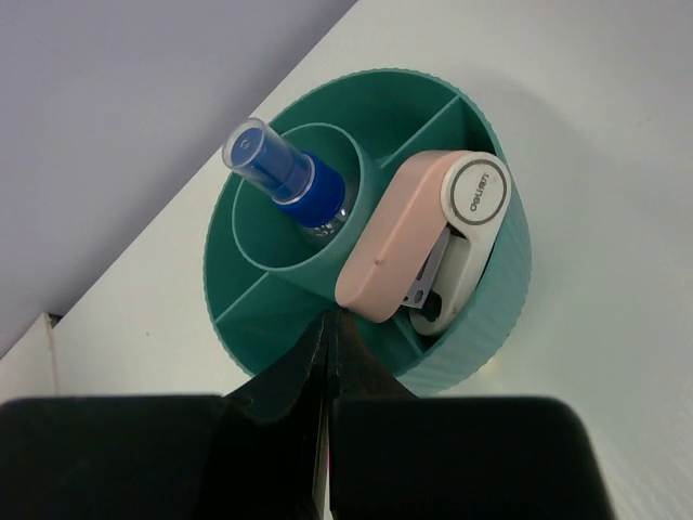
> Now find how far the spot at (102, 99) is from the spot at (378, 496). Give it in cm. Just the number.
40.8
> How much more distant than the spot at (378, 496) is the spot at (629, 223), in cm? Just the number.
17.6
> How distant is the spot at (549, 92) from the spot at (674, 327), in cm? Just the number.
14.4
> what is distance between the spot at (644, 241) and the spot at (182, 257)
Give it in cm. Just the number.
34.1
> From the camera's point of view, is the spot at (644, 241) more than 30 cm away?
No.
